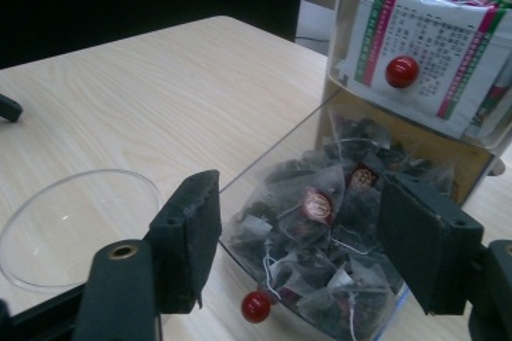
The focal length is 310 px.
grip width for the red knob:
1.6 cm
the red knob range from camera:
17.4 cm
